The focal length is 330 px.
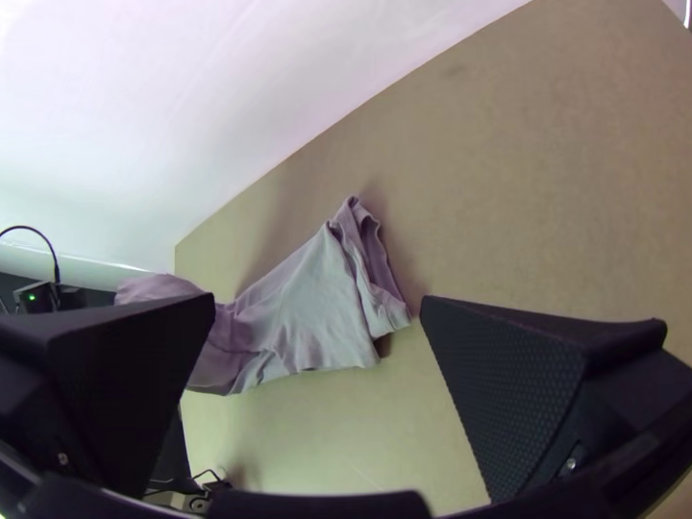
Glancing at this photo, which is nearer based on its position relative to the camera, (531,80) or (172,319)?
(172,319)

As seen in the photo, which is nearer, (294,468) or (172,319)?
(172,319)

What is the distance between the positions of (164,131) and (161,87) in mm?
103

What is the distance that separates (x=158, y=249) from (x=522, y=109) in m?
1.06

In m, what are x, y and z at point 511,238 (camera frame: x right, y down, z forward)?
(0.164, -0.016, 0.297)

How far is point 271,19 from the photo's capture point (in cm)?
31.4

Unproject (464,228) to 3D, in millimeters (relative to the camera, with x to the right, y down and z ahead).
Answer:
(126, -31, 334)

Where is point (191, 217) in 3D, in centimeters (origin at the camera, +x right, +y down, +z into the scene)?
(-39.5, -10.1, 78.0)

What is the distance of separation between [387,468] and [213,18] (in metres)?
0.59

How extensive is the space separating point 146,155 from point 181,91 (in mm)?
186

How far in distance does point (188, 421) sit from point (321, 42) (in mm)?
929

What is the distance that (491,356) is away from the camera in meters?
0.07

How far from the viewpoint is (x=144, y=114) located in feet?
1.38

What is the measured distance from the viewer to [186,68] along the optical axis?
1.172 feet

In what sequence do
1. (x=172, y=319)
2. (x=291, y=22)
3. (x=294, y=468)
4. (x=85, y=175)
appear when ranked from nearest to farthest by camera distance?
(x=172, y=319)
(x=291, y=22)
(x=294, y=468)
(x=85, y=175)

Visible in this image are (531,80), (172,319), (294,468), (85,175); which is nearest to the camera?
(172,319)

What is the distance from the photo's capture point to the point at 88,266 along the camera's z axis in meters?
1.09

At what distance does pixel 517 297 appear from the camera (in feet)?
0.94

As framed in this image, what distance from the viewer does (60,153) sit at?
43.7 cm

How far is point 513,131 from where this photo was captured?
0.976 feet

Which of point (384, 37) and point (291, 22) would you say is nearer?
point (291, 22)

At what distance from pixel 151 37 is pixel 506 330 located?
46.1 cm

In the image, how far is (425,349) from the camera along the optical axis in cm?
35.0
